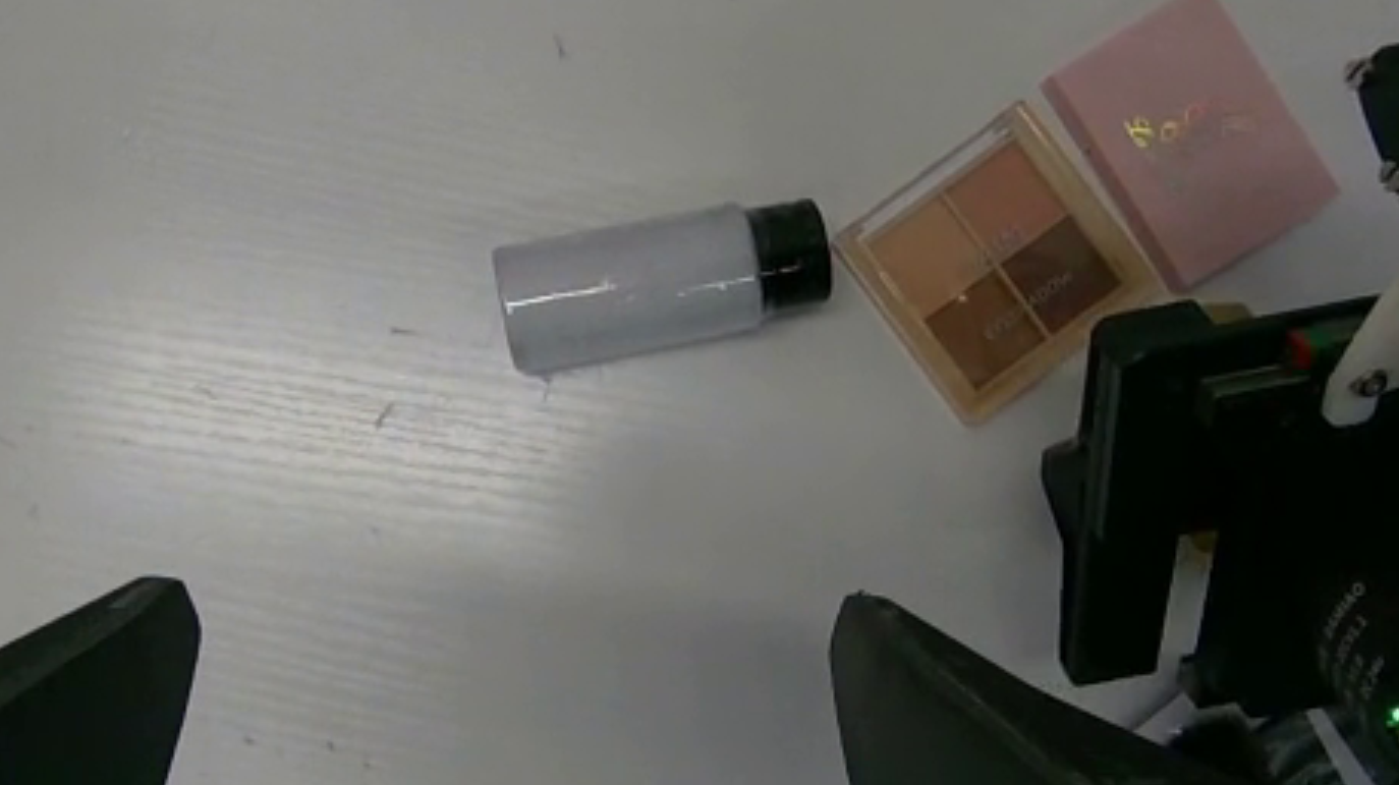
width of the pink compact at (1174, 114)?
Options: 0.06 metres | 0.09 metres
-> 0.06 metres
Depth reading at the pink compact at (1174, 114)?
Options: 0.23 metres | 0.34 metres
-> 0.34 metres
